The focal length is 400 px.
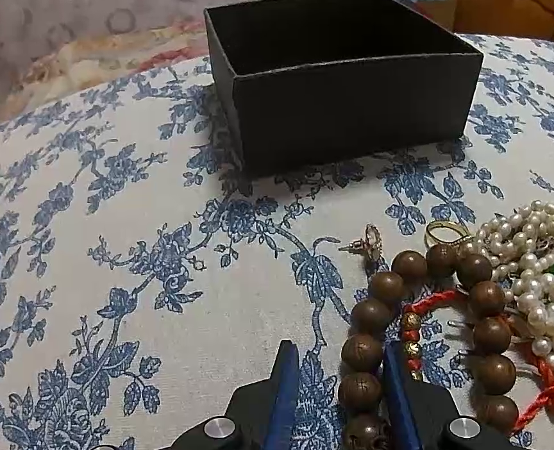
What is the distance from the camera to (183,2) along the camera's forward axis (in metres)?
1.76

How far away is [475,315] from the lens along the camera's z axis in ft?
0.41

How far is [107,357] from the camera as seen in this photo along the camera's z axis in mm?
134

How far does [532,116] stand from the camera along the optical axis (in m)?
0.23

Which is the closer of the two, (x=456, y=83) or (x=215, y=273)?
(x=215, y=273)

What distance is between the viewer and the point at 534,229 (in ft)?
0.47

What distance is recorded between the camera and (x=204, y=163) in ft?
0.69

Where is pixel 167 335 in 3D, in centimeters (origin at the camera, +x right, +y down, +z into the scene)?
(-4.2, 4.0, 14.0)

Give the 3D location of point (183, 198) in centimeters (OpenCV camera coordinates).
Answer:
(-4.6, -1.3, 19.1)

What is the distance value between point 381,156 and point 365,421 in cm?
14.1

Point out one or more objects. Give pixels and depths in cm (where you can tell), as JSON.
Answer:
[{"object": "black box", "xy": [342, 75], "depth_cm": 16.3}, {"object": "gold ring", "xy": [444, 230]}, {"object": "wooden bead bracelet", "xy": [489, 300]}, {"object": "small earring", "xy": [370, 238], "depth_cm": 15.9}, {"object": "red cord", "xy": [431, 300]}]

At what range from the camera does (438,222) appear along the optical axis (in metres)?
0.17

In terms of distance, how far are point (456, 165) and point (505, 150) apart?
41 mm

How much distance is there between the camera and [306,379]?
0.405 feet

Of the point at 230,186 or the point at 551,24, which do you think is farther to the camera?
the point at 551,24

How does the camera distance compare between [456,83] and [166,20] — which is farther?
[166,20]

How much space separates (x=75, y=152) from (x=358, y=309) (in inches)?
8.18

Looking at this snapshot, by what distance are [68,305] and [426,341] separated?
14.7 cm
